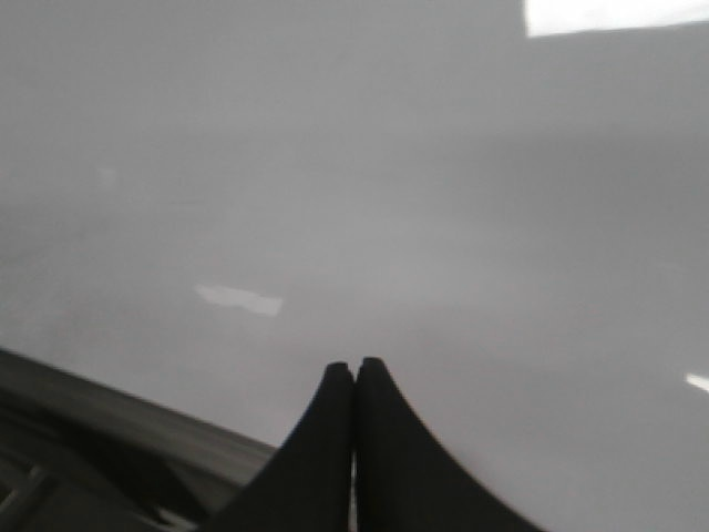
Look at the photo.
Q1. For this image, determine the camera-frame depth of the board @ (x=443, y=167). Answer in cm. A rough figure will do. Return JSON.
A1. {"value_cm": 19}

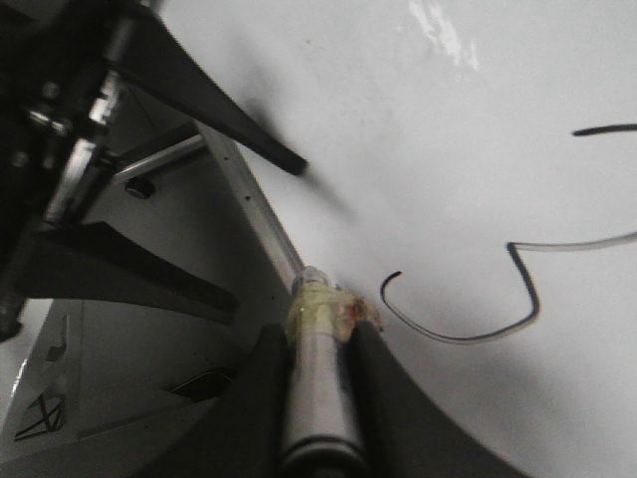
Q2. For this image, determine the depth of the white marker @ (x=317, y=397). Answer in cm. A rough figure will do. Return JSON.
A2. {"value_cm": 9}

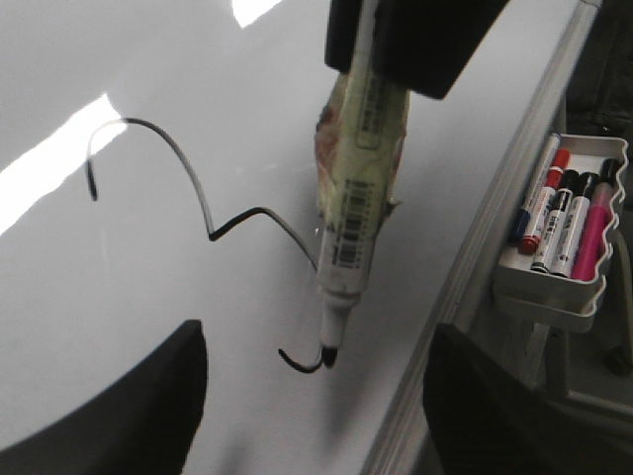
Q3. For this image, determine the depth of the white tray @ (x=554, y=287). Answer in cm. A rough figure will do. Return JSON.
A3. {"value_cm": 41}

